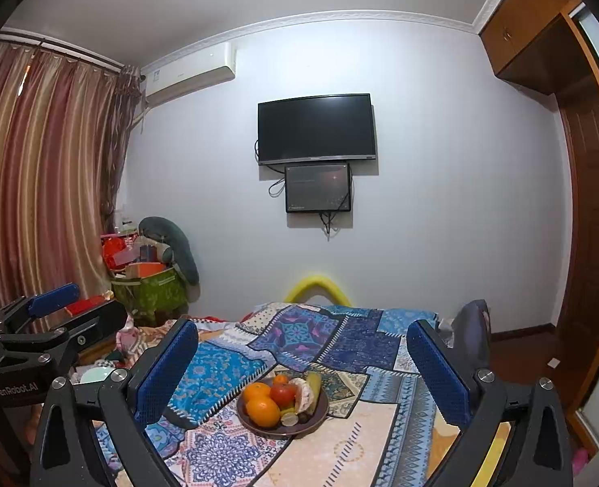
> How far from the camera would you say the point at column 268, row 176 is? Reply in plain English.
Depth: 1.58 meters.
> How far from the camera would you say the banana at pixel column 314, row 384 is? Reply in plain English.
Depth: 0.47 meters.
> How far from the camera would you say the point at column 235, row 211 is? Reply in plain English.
Depth: 1.65 meters.
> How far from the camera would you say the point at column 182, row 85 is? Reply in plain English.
Depth: 1.53 meters.
